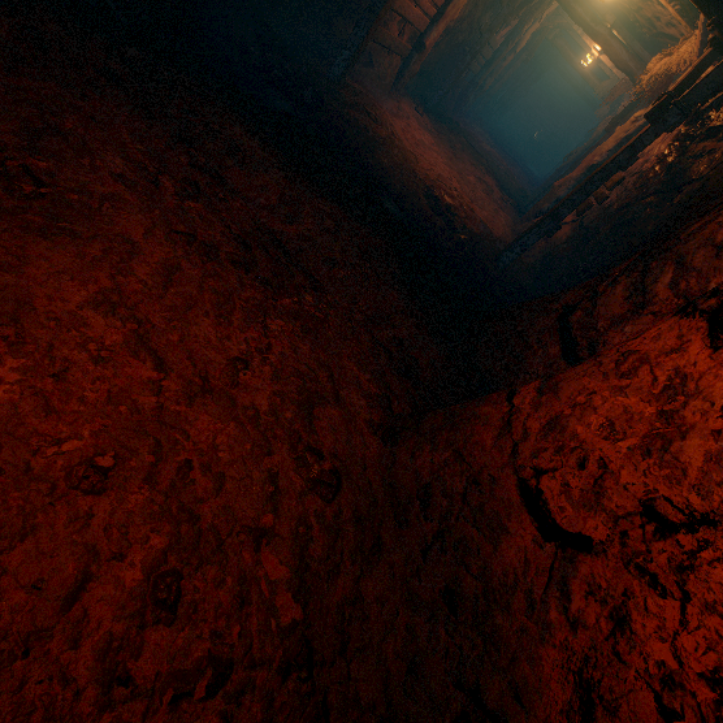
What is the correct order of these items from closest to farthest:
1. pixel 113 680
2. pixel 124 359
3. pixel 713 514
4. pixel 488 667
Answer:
pixel 113 680 < pixel 713 514 < pixel 488 667 < pixel 124 359

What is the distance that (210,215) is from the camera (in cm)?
292

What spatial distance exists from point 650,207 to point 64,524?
625 cm

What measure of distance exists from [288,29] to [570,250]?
583cm

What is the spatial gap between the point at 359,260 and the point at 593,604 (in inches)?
116

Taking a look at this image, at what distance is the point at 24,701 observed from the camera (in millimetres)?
1189

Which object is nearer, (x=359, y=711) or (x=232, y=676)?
(x=232, y=676)

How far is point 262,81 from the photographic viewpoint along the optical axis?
5050mm

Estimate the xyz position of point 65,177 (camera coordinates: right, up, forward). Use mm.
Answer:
(-1692, 1057, 2354)

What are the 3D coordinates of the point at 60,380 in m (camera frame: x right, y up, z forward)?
(-1.21, -0.07, 1.69)

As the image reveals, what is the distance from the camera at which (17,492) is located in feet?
4.57

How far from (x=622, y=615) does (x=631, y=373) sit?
3.55 ft

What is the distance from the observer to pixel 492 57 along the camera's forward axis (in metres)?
12.7

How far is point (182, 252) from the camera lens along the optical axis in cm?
250

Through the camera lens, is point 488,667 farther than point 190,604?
Yes

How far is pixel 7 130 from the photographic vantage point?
2247 mm

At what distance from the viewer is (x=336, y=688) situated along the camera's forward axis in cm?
176

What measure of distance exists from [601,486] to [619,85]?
44.7ft

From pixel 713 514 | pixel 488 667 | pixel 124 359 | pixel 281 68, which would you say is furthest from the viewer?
pixel 281 68

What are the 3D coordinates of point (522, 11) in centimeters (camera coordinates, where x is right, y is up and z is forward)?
(419, 915, 1036)

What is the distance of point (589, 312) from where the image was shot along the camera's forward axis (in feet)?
10.4

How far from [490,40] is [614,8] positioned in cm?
307
